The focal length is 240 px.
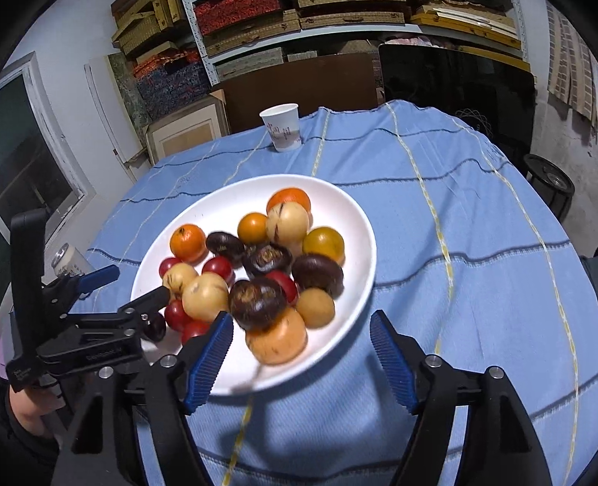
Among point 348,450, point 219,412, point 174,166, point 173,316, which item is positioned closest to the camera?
point 348,450

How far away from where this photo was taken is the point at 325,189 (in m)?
0.26

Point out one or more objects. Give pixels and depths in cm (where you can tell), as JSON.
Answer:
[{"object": "stool", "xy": [550, 180]}, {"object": "paper cup", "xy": [282, 126], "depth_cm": 39.3}, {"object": "white plate", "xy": [232, 195], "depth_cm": 30.2}]

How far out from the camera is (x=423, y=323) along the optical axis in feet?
0.50

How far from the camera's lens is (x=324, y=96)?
1064 millimetres

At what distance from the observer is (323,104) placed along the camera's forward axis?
1.09 m

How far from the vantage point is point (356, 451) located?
0.346 feet

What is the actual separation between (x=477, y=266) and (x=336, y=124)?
423 mm

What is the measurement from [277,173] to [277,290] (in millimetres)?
274

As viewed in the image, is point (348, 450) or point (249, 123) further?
point (249, 123)

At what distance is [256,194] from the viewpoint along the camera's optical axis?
0.980ft

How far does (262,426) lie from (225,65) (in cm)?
151.8

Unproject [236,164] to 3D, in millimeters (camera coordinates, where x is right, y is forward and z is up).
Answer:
(-125, 447, 160)

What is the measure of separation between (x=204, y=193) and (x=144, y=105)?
155.2 centimetres

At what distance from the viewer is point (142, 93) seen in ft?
3.75

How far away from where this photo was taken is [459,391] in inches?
2.23

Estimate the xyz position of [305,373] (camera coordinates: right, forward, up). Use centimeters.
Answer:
(0.5, 15.9, -9.9)

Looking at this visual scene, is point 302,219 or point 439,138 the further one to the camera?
point 439,138
